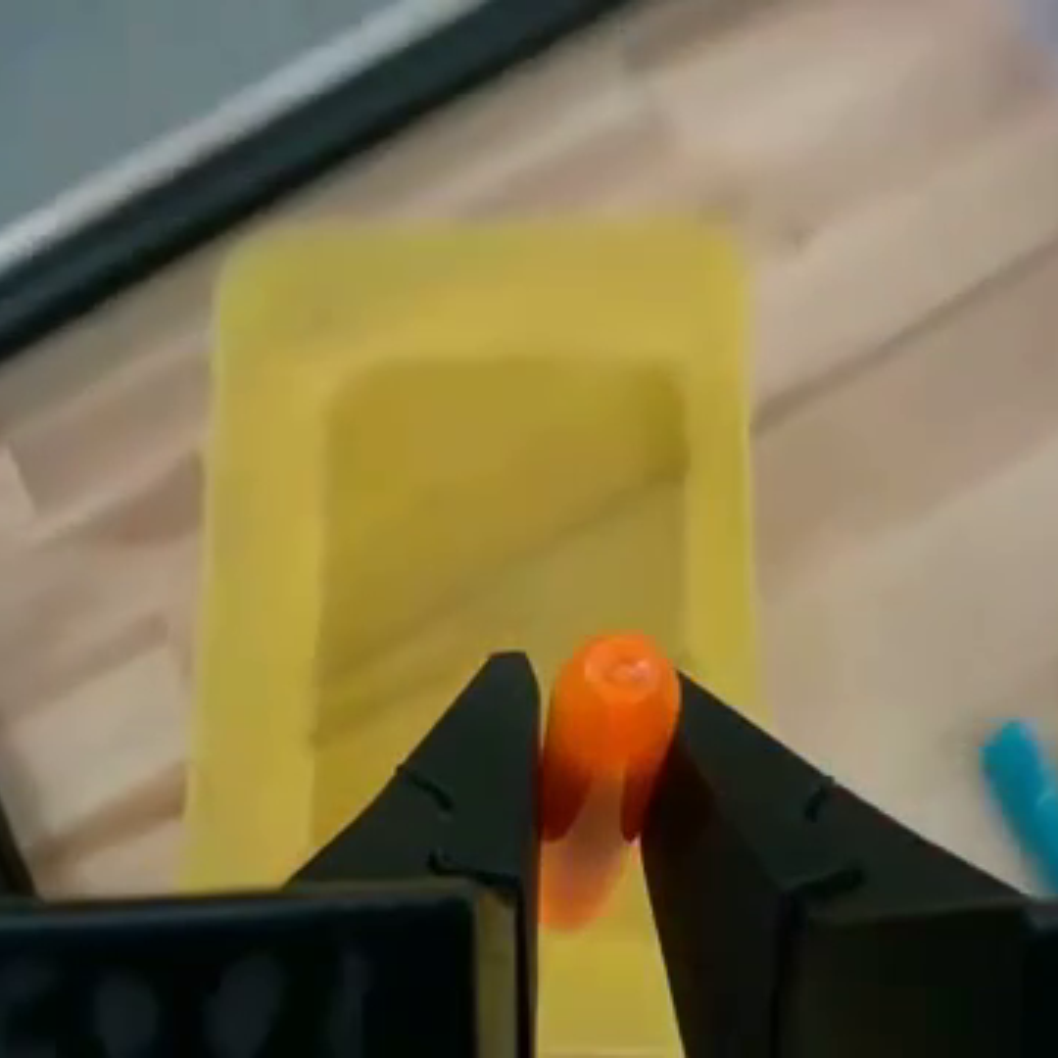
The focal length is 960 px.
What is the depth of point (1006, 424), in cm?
27.1
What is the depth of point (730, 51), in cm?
29.7
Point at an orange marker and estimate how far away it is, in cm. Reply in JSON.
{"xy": [598, 730], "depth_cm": 8.1}
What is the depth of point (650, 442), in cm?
28.0
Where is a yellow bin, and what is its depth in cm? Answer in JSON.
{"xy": [480, 442], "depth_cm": 28.4}
